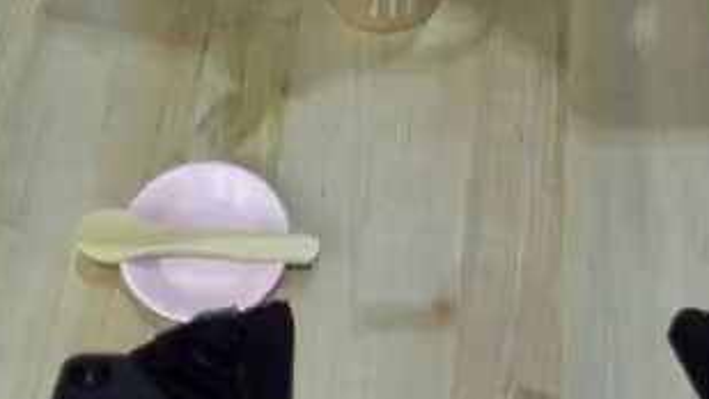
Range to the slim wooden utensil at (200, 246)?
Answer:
374mm
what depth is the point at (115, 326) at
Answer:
372mm
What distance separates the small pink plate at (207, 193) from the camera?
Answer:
392mm
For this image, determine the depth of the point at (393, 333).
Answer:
373mm
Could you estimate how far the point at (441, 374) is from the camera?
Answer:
366mm
